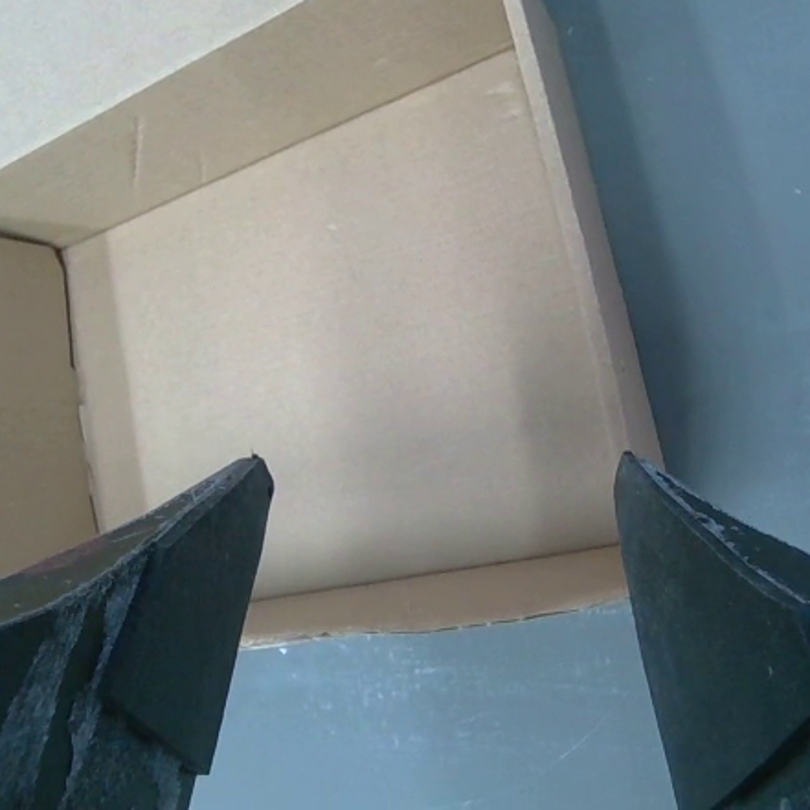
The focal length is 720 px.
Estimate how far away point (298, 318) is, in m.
0.292
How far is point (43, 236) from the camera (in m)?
0.328
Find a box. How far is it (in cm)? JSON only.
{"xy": [318, 254], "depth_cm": 28.9}
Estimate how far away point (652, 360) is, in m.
0.239
